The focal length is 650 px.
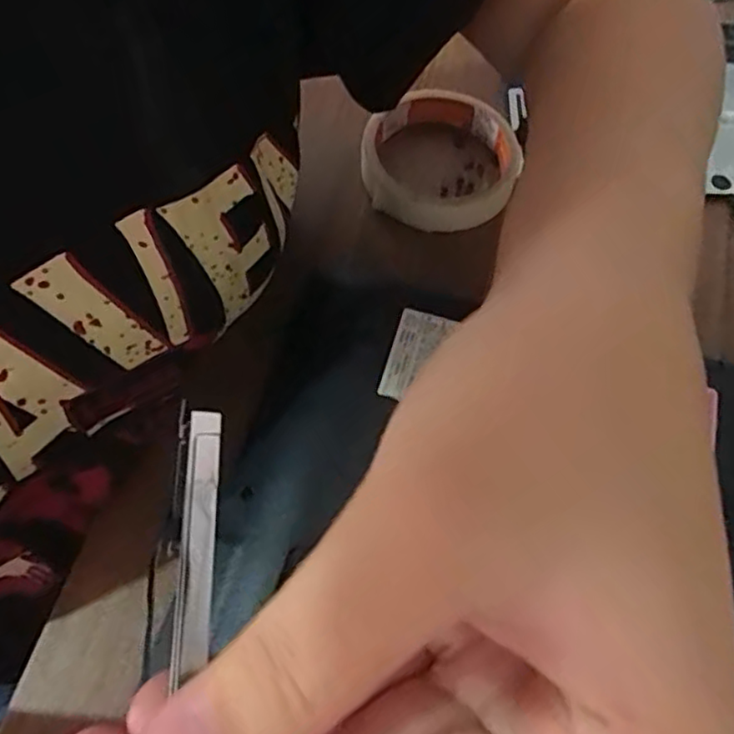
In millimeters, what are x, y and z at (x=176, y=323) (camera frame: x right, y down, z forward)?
(-67, -15, 229)

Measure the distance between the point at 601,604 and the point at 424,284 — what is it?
27.1 cm

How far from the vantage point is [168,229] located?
21.2 cm

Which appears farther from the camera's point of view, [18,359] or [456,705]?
[18,359]

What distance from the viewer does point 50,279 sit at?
0.199 meters

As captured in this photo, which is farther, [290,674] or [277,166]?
[277,166]

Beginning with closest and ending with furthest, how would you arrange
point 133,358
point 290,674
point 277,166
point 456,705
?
point 290,674 < point 456,705 < point 133,358 < point 277,166

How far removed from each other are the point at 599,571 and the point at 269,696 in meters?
0.047

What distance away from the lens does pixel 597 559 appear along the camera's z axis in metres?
0.089

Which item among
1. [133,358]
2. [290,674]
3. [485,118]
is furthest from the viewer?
[485,118]

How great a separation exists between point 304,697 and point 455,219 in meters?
0.298

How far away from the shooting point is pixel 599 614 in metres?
0.088

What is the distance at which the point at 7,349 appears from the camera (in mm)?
199

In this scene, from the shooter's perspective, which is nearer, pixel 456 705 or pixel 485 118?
pixel 456 705

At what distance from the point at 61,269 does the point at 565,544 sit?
0.566ft

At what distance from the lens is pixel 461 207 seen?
34.6cm

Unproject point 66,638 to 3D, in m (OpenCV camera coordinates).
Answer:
(-0.124, 0.112, 0.268)

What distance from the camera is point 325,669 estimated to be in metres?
0.086

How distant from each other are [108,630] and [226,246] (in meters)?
0.166

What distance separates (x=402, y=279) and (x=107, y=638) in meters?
0.218

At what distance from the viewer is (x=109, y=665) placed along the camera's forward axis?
0.265 m

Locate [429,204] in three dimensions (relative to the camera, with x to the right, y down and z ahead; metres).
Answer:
(0.033, -0.087, 0.352)

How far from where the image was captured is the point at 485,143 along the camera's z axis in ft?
1.310
